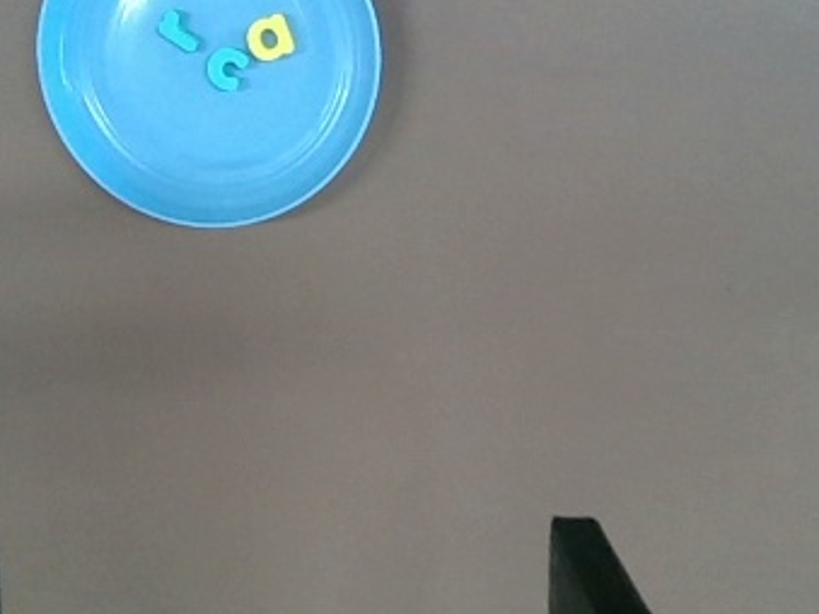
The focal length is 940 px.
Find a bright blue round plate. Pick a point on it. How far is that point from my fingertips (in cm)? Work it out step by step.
Where the fingertips would meet: pixel (279, 543), depth ≈ 16.4 cm
Bright blue round plate: pixel (211, 27), depth ≈ 55.0 cm
Forward = object depth - fingertip depth = 55.0 - 16.4 = 38.6 cm
Right of the fingertips ≈ -6.4 cm
Down from the fingertips ≈ -15.7 cm
Straight-line distance = √(forward² + right² + down²) = √(38.6² + (-6.4)² + (-15.7)²) = 42.2 cm
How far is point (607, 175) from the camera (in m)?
0.560
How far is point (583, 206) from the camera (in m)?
0.565
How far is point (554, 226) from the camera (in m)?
0.568
